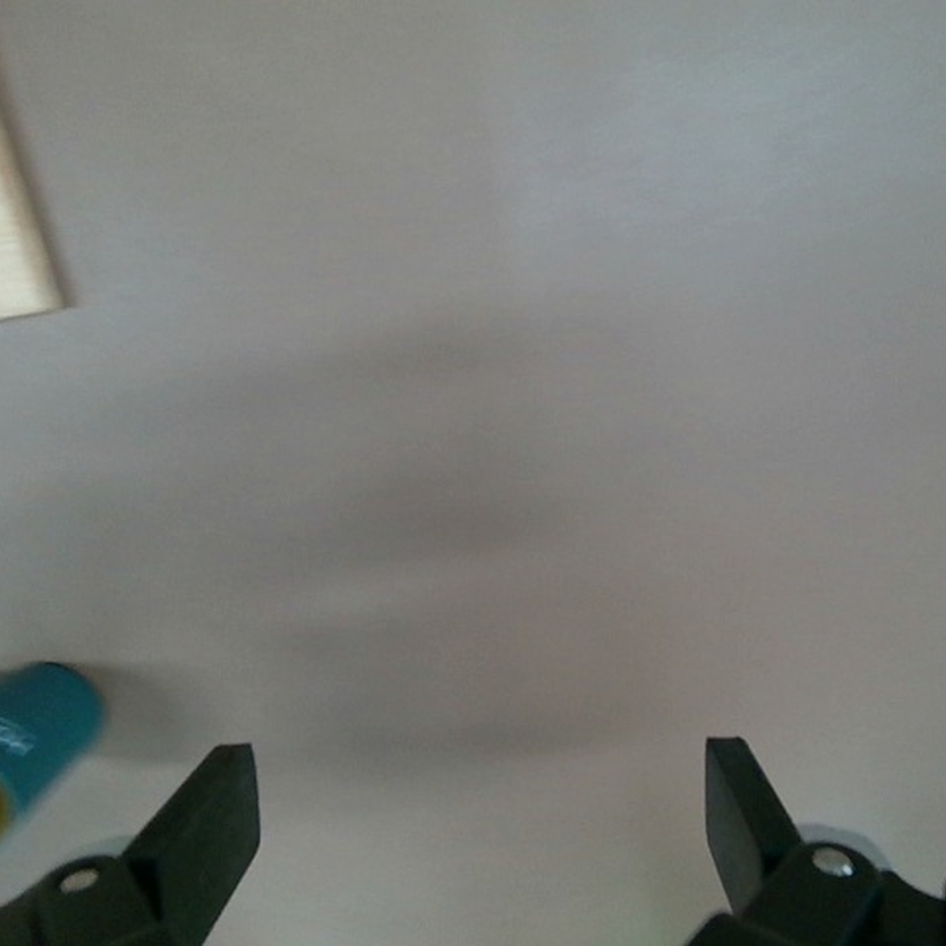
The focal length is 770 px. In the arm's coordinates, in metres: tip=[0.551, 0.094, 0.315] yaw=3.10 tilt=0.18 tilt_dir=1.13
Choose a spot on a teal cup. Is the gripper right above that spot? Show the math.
Teal cup: pixel (4, 734)
Where the gripper would land: (545, 430)
Error right in the image ≈ -0.329 m
Error up in the image ≈ -0.175 m
Image right, in the arm's axes = (cos(yaw), sin(yaw)) = (cos(3.10), sin(3.10)) = (-0.999, 0.042)
Image up, in the arm's axes = (-sin(yaw), cos(yaw)) = (-0.042, -0.999)
Move = error right × image right + error up × image up = -0.329 × (-0.999, 0.042) + (-0.175) × (-0.042, -0.999) = (0.336, 0.161) m
Target = tip + move = (0.551, 0.094) + (0.336, 0.161) = (0.887, 0.255) m
Length of the move = √(0.336² + 0.161²) = 0.373 m
Lined up (within 0.02 m)? 0.373 ≥ 0.02, so no
